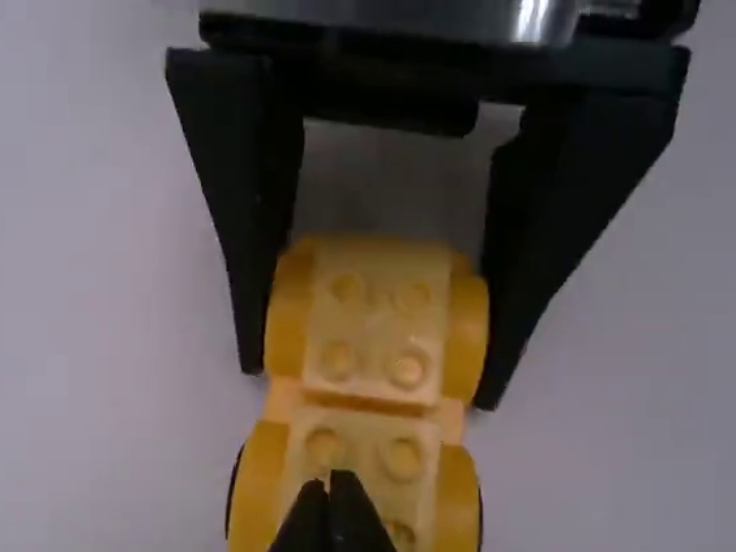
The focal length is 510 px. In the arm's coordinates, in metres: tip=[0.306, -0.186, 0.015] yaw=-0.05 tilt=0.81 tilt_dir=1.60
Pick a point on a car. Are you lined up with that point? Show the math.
Car: at (375, 326)
Where the gripper would land if lowered straight down: (346, 502)
Error right in the image ≈ 0.009 m
Error up in the image ≈ 0.038 m
Image right, in the arm's axes = (cos(yaw), sin(yaw)) = (cos(-0.05), sin(-0.05)) = (0.999, -0.050)
Image up, in the arm's axes = (-sin(yaw), cos(yaw)) = (0.050, 0.999)
Move = error right × image right + error up × image up = 0.009 × (0.999, -0.050) + 0.038 × (0.050, 0.999) = (0.011, 0.038) m
New position = tip + move = (0.306, -0.186) + (0.011, 0.038) = (0.317, -0.148) m
Distance to move = √(0.011² + 0.038²) = 0.040 m
Lined up (within 0.02 m)? 0.040 ≥ 0.02, so no
